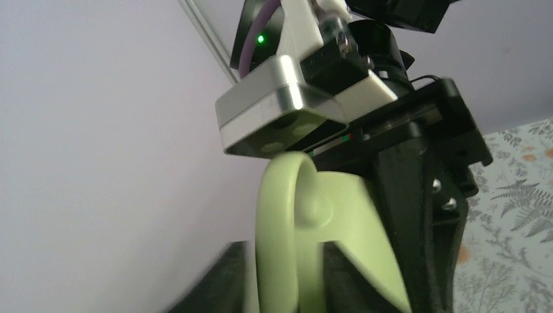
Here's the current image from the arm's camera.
1. How far is the handle near (280, 215) from where the picture was taken (millimetres)?
88 millimeters
2. Is the point at (332, 203) less than 50 millimeters from the camera? (Y/N)
N
3. Of the point at (130, 267) and the point at (383, 66), which lies nearer to the camera?
The point at (383, 66)
4. Guess how far the point at (223, 244) is from the lens. [millimetres]
557 millimeters
5. Hey, which is nearer the camera, the point at (169, 20) or the point at (17, 87)?
The point at (17, 87)
6. Distance from camera to the point at (166, 48): does it exceed 1000 millimeters? (Y/N)
N
